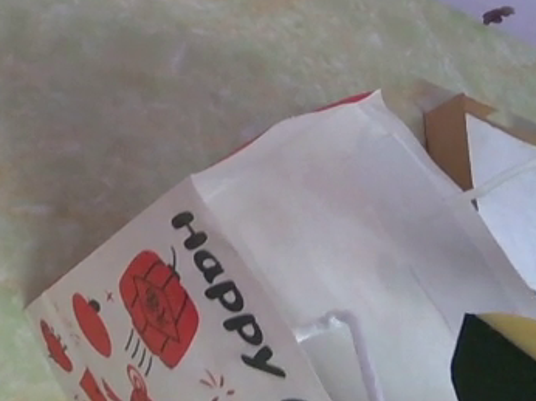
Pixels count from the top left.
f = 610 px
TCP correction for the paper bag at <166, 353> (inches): left 0.3 / down 6.0
